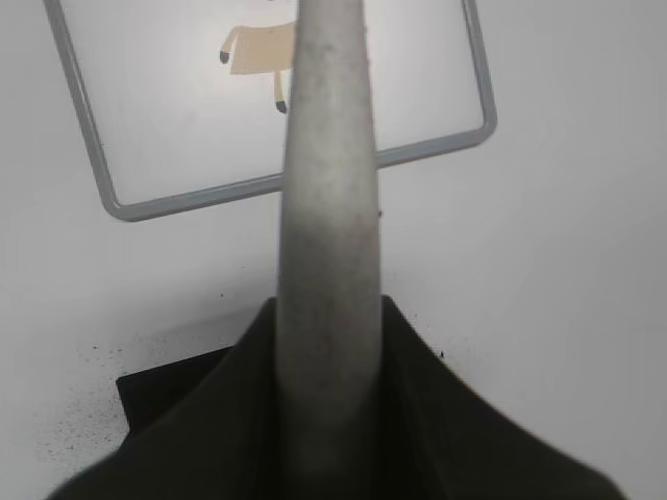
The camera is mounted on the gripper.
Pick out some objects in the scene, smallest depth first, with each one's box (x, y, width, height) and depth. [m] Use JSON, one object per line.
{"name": "tan paper animal cutout", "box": [220, 22, 75, 92], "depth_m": 0.278}
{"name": "gray framed whiteboard", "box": [45, 0, 452, 221], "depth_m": 0.278}

